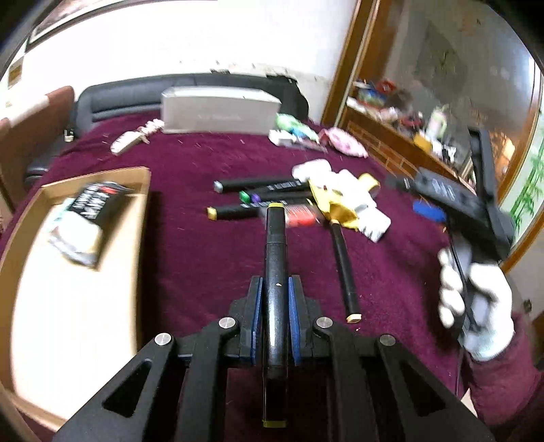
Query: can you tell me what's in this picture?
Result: a gripper is over a table with a dark purple cloth, with black pen-like sticks, a pile of crumpled white and yellow items, and a beige bin with a black and silver package in it.
Query: Please tell me the depth of the surface at x=166, y=270 as seen from the camera. Measure in mm.
Result: About 188 millimetres.
Query: how far away is the black marker at pixel x=276, y=272 from the camera in this shot
Measure in mm.
Result: 111 millimetres from the camera.
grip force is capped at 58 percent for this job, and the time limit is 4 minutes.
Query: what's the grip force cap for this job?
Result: the grip force is capped at 58 percent.
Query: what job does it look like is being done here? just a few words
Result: picking up and sorting tabletop items
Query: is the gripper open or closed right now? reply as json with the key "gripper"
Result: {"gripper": "closed"}
